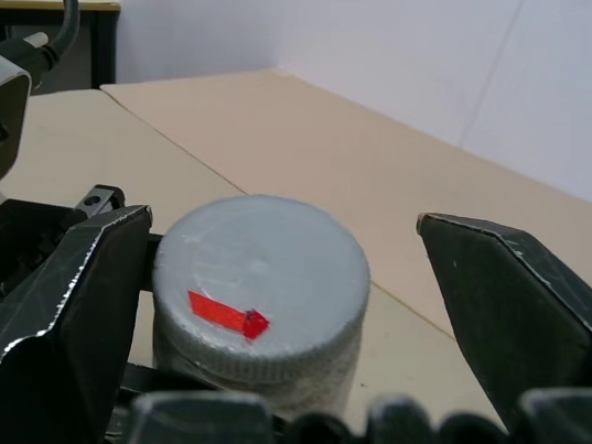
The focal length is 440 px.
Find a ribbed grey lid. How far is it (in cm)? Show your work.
Pixel: (270, 256)
Endpoints: (153, 288), (368, 288)
Span in pixels = 368 - 153 = 215 px
Real span: about 4.8 cm
Depth = focal length * real span / span in pixels = 440 * 4.8 / 215 = 9.8 cm
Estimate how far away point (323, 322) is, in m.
0.09
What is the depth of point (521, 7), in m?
0.59
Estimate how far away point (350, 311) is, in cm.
9.3
